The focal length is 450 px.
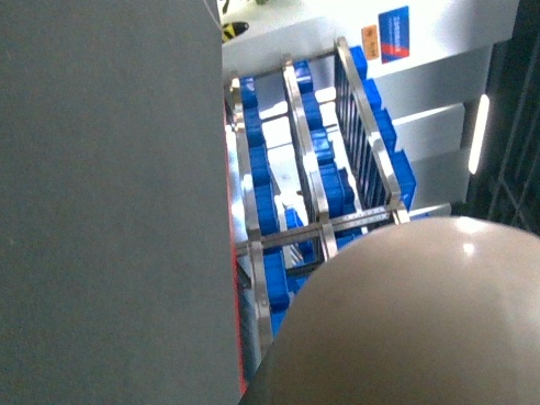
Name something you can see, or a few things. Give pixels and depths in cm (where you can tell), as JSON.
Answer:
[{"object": "tray", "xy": [446, 359], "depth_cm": 6.6}, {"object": "shelf", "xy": [319, 183]}]

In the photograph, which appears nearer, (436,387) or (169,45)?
(436,387)

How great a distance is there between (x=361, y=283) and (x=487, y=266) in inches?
0.87

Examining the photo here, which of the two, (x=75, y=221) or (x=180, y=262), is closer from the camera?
(x=75, y=221)

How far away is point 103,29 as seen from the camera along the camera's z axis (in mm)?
534

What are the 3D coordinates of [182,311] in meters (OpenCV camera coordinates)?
(-0.112, 0.141, 0.561)

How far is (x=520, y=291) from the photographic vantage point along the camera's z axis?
0.071m

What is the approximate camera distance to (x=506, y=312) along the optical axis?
6.9cm

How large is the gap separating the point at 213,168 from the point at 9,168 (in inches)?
23.72

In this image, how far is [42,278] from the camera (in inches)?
12.26

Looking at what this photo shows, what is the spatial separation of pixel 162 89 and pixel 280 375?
0.677m

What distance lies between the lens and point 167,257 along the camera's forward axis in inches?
21.83

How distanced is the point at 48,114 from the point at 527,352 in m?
0.394

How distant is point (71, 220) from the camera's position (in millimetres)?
367

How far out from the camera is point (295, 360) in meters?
0.079

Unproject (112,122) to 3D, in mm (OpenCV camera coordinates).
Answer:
(-173, -88, 495)

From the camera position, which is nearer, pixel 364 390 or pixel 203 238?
pixel 364 390

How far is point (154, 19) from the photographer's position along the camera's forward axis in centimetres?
74.5
